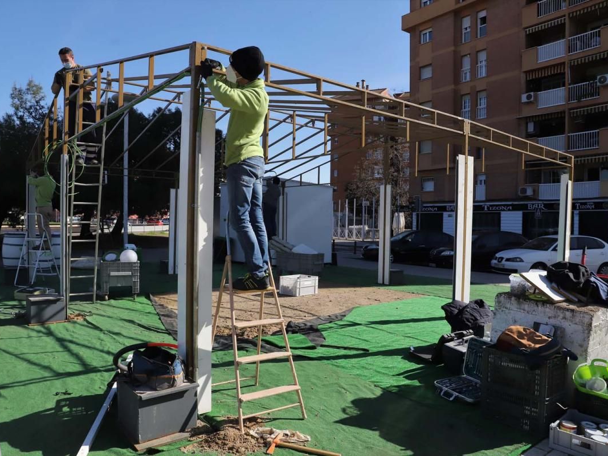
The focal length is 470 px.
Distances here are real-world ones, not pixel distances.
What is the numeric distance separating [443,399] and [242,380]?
6.34ft

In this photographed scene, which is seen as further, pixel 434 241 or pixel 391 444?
pixel 434 241

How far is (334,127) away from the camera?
38.4 feet

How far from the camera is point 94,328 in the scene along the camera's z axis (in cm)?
666

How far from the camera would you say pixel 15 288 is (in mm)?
10027

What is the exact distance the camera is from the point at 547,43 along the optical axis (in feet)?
83.3

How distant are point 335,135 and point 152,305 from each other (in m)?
5.64

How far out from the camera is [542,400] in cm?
363

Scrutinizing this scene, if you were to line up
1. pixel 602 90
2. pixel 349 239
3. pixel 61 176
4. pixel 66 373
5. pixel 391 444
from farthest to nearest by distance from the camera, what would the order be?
pixel 349 239, pixel 602 90, pixel 61 176, pixel 66 373, pixel 391 444

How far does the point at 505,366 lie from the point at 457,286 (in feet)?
12.2

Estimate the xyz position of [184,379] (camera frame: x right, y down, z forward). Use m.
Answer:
(-0.92, 1.17, 3.64)

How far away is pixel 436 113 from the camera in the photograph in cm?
828

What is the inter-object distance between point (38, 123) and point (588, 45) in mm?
26790

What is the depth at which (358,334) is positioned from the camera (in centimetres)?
669

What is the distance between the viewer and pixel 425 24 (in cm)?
3064

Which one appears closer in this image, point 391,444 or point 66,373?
point 391,444

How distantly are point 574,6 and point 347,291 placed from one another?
21884 millimetres

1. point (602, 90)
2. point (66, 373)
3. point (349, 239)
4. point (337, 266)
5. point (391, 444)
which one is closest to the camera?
point (391, 444)

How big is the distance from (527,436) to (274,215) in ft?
35.3

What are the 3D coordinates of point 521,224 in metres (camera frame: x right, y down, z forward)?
(11.70, -0.17, 25.23)

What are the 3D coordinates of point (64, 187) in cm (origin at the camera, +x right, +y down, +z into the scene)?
(-370, -63, 726)

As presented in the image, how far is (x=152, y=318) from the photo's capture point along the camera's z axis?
24.6 ft

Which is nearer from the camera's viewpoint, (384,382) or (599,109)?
(384,382)
